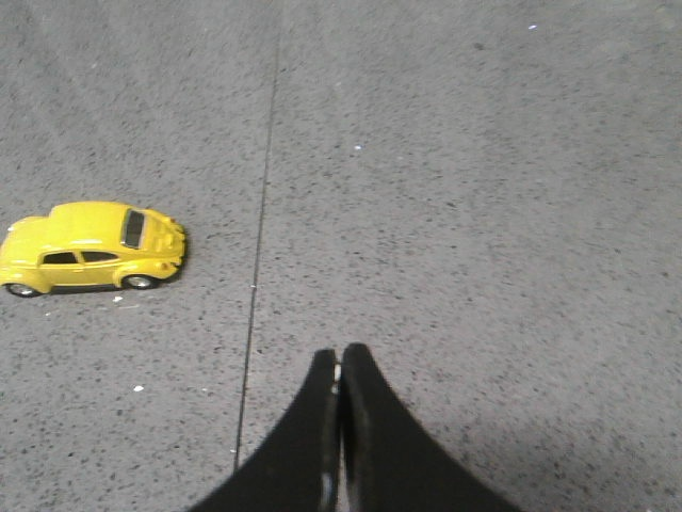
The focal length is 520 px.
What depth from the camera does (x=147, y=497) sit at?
0.248 meters

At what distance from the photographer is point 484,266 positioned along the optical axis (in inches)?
12.34

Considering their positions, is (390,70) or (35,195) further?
(390,70)

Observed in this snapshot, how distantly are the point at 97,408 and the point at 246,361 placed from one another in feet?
0.258

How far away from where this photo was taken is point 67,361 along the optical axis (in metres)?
0.291

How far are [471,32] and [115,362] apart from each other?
0.377m

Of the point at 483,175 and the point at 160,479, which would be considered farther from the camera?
the point at 483,175

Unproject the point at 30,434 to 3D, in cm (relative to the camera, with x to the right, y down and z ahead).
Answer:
(-15.5, 9.6, 26.7)

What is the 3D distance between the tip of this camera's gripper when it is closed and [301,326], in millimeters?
181

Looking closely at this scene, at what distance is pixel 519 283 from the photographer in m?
0.305

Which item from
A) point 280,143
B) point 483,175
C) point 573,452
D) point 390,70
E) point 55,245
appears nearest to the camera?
point 573,452

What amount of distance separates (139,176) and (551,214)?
278 mm

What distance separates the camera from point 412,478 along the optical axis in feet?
0.219

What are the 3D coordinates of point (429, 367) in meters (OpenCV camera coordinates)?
(0.049, 0.065, 0.278)

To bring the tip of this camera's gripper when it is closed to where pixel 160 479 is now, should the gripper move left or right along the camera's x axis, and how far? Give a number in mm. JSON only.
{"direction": "left", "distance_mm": 88}

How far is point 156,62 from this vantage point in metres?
0.446

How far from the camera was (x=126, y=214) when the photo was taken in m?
0.307

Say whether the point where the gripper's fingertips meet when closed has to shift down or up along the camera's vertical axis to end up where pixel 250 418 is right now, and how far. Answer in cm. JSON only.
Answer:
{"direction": "down", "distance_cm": 5.7}

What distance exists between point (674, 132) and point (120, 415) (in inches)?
15.62

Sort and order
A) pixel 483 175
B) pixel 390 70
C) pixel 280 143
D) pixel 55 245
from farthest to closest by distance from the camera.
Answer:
pixel 390 70 > pixel 280 143 > pixel 483 175 > pixel 55 245

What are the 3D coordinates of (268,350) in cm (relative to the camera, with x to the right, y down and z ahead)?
(-3.8, 5.9, 28.9)

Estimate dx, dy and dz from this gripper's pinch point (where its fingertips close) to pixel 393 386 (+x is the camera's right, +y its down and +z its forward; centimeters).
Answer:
(2.6, 4.2, 15.6)

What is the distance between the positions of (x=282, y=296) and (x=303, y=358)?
4.2 cm

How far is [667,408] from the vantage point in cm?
26.1

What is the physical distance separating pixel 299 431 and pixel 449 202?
281 millimetres

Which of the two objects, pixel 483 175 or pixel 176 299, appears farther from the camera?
pixel 483 175

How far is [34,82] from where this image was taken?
0.438m
